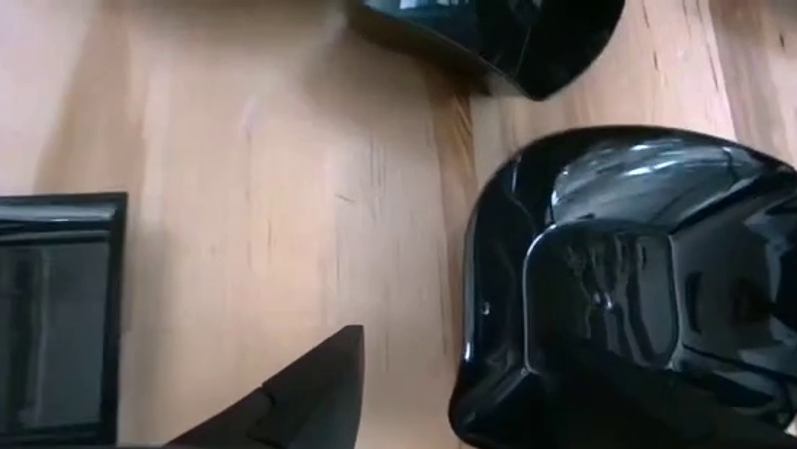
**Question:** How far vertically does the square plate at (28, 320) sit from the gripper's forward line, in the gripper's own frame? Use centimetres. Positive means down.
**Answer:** -0.4

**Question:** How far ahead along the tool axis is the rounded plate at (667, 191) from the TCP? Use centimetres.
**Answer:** 1.7

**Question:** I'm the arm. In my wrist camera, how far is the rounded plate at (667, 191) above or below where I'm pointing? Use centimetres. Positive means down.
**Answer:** -3.2

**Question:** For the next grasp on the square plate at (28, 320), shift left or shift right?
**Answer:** left

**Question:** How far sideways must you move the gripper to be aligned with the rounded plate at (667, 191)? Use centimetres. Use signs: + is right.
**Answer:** +5.1

